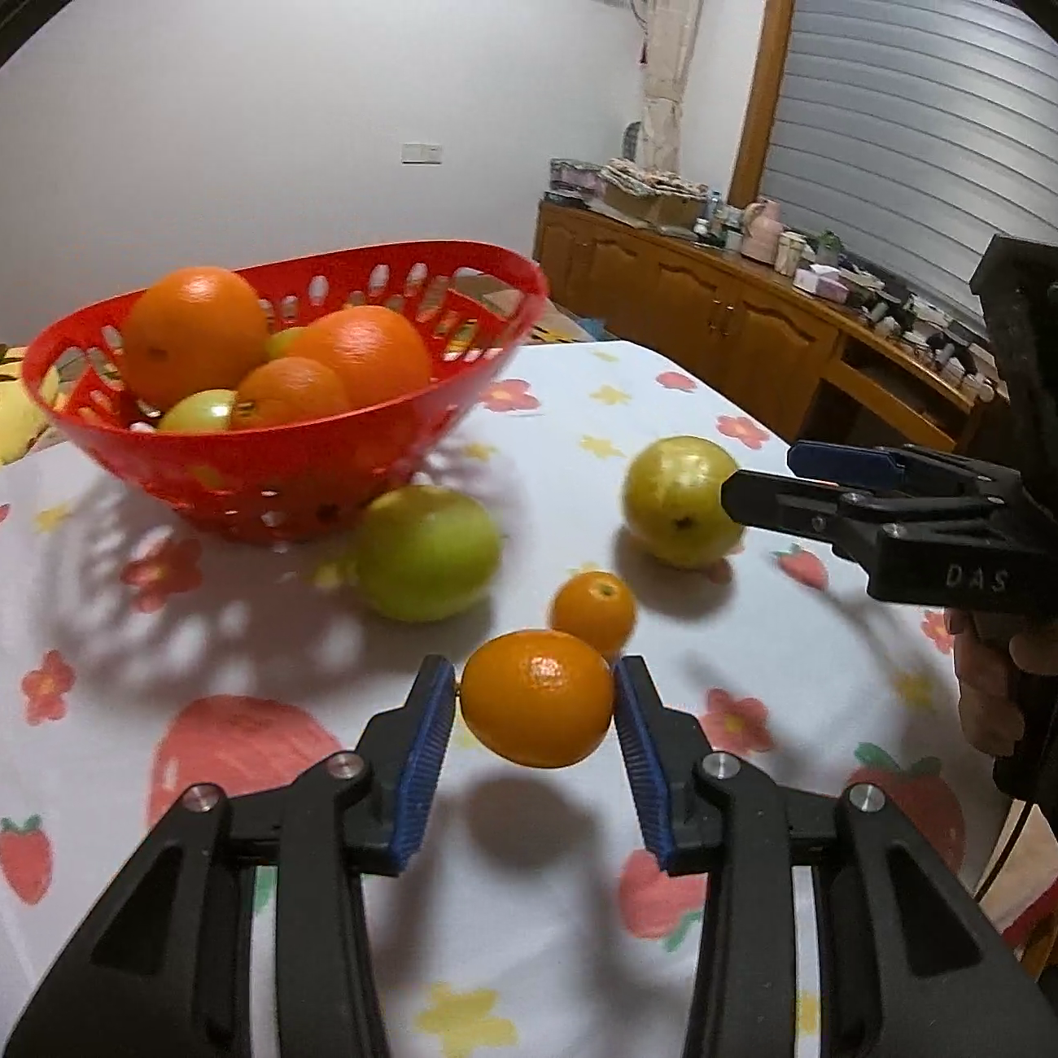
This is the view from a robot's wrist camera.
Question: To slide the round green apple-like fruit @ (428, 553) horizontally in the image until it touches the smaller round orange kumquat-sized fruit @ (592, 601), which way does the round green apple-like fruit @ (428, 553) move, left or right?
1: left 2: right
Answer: 2

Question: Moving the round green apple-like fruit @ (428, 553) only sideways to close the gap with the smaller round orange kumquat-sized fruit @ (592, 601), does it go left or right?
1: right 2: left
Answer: 1

